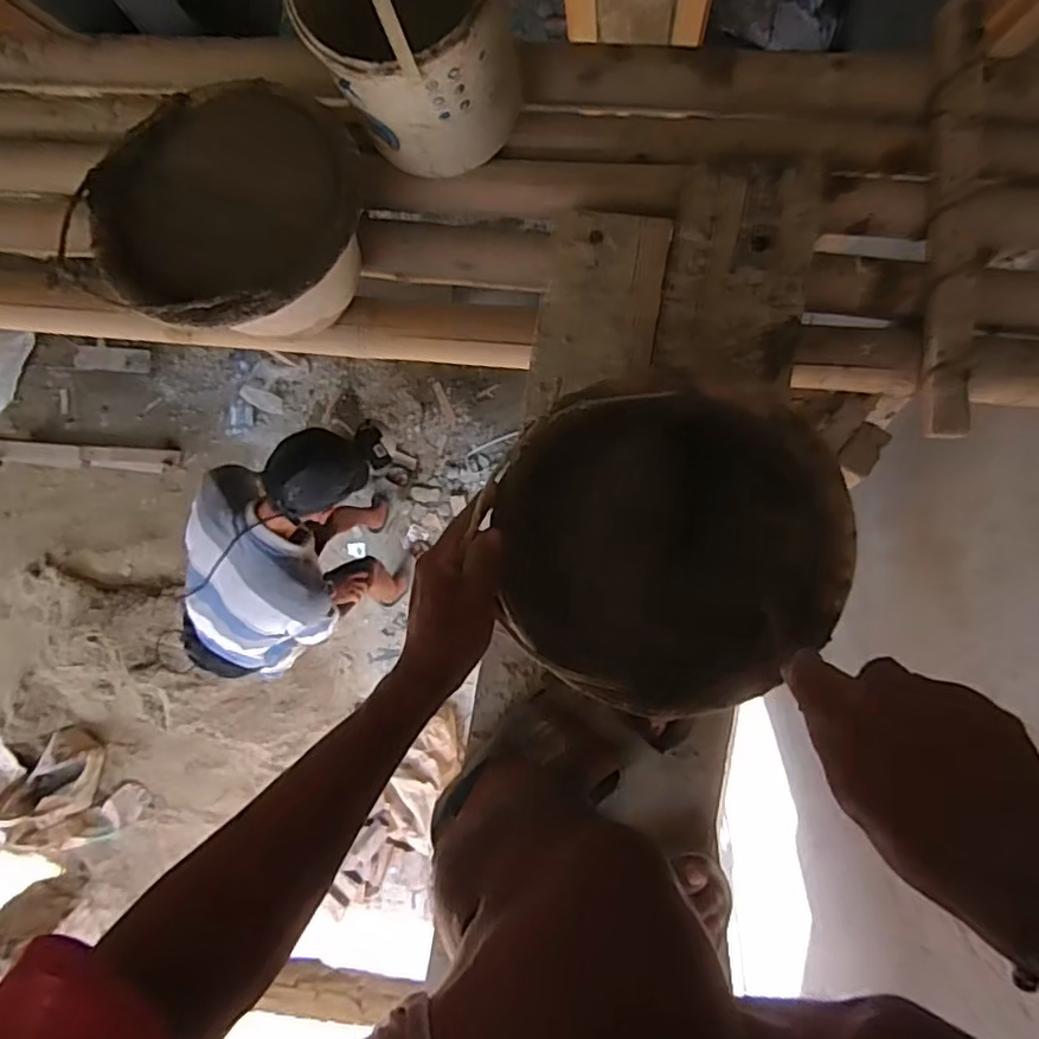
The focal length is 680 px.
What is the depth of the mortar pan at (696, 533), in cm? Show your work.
Endpoints: (492, 528), (856, 528)
Real span ~ 28.1 cm
Apparent span = 856 - 492 = 364 px
Distance = focal length * real span / apparent span = 680 * 28.1 / 364 = 52.5 cm
